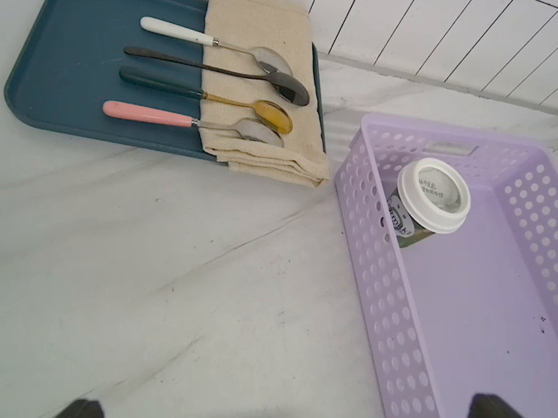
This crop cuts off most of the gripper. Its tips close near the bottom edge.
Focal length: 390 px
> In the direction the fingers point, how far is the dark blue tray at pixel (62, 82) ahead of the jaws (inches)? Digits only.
12
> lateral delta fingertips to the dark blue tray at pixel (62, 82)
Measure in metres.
left 0.20
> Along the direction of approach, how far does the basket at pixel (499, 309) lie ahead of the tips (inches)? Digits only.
10
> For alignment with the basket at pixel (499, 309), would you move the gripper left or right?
right
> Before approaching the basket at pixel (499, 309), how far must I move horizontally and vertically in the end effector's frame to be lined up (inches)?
right 10 and down 8
